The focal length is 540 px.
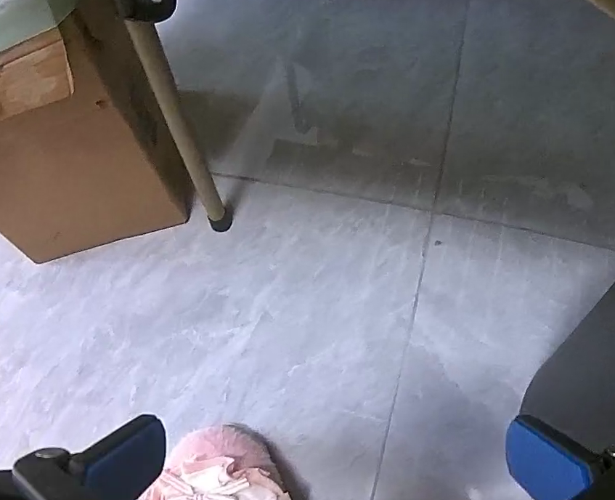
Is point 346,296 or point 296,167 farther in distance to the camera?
point 296,167

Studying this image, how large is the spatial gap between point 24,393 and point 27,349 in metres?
0.053

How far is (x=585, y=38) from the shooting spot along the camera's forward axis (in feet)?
2.240

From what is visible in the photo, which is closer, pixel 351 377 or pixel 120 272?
pixel 351 377

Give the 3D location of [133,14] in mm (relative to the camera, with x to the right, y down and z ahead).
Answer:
(-116, -158, 325)

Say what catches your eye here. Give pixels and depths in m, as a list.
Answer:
- pink slipper (232, 499): 0.414 m
- floor (341, 275): 0.557 m

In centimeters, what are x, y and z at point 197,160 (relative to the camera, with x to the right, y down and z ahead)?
(-10.2, -8.3, 49.2)

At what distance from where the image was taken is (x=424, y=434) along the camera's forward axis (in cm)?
47.4

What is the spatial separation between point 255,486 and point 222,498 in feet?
0.103

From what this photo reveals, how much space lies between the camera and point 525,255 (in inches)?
21.37

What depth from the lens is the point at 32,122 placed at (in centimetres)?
41.0

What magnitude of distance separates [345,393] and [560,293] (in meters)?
0.245

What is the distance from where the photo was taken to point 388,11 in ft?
2.426

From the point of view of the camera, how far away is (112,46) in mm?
412

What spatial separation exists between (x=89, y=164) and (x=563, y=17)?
688 mm

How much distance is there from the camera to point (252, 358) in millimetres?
528

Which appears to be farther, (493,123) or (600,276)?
(493,123)

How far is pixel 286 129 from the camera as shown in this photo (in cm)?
65.3
